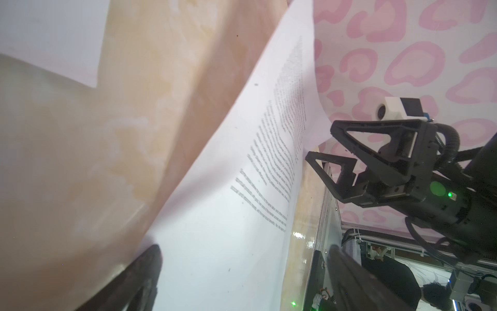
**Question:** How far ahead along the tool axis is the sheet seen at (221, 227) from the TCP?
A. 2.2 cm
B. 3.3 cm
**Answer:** B. 3.3 cm

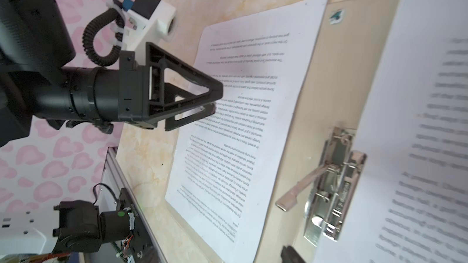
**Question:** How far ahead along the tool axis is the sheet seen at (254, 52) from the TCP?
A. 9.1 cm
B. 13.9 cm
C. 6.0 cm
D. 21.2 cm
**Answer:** D. 21.2 cm

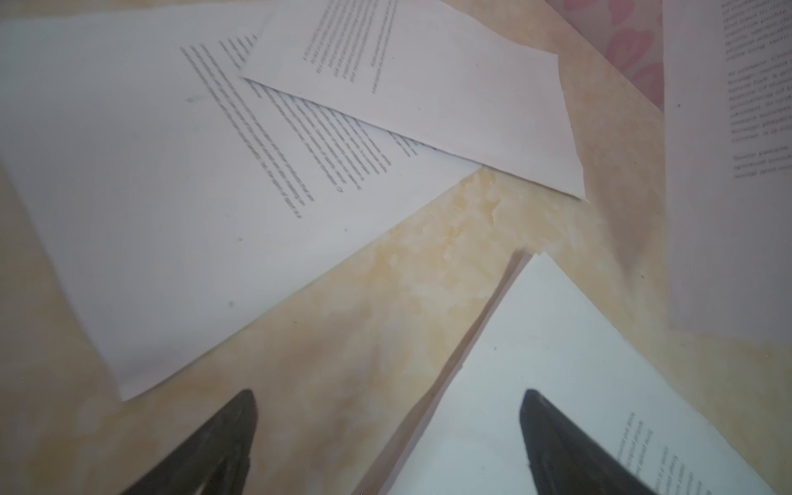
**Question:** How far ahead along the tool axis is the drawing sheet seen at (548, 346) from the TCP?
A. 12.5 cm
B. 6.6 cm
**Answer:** B. 6.6 cm

